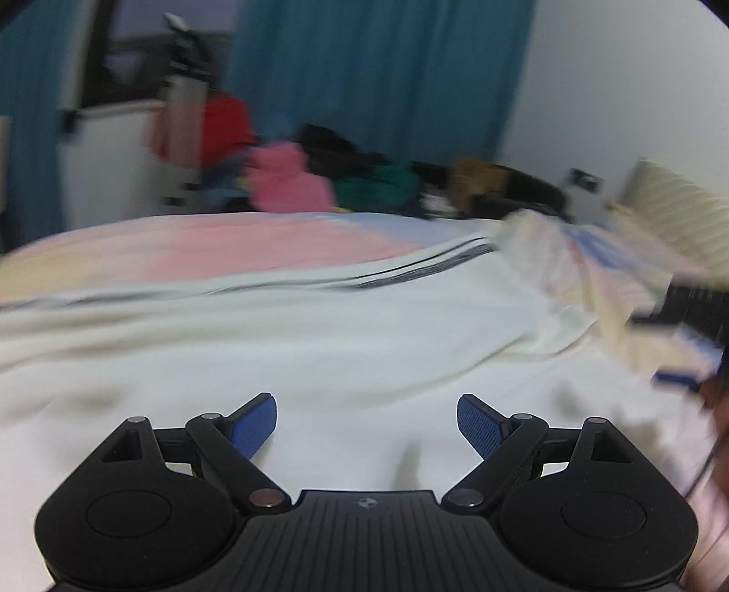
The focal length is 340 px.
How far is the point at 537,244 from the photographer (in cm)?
68.2

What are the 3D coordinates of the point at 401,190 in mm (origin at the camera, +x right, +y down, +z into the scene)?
(134, -464, 1199)

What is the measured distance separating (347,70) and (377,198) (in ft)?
2.724

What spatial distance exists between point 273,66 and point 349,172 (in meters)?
0.708

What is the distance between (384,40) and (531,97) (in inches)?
36.41

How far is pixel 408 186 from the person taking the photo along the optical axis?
1214 millimetres

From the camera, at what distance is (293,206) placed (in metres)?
1.171

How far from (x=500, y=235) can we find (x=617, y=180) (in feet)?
4.037

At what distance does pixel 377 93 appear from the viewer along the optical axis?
1.486 metres

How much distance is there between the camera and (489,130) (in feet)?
5.848

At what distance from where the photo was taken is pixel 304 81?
135.4 cm

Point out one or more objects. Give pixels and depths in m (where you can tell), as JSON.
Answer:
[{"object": "pastel bed cover", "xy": [192, 241], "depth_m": 0.443}, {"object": "white garment", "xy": [318, 345]}]

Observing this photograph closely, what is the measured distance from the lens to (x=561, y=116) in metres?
1.426

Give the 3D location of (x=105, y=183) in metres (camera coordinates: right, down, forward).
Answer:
(-1.374, -0.702, 1.311)

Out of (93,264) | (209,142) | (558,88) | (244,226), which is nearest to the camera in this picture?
(93,264)

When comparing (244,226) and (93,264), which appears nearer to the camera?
(93,264)

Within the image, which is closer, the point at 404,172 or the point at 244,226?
the point at 244,226

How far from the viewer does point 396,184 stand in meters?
1.217
